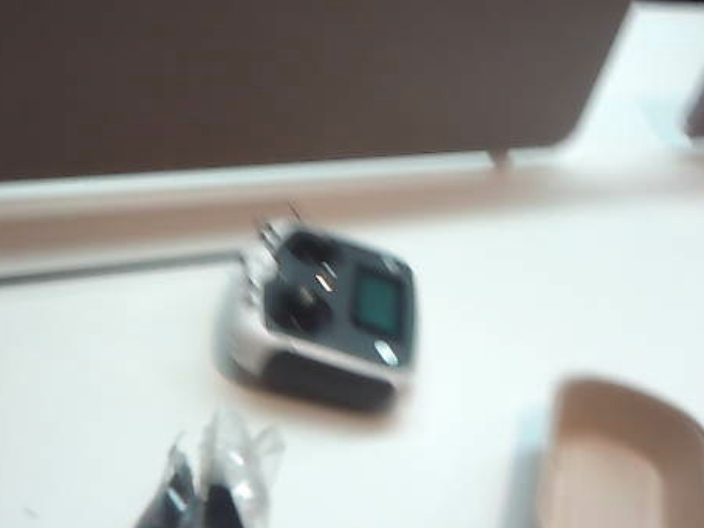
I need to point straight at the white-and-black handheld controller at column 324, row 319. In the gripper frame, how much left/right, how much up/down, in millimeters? It's 52 millimetres right and 252 millimetres down.
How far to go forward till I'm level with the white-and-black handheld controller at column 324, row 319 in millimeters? The white-and-black handheld controller at column 324, row 319: 364 millimetres.
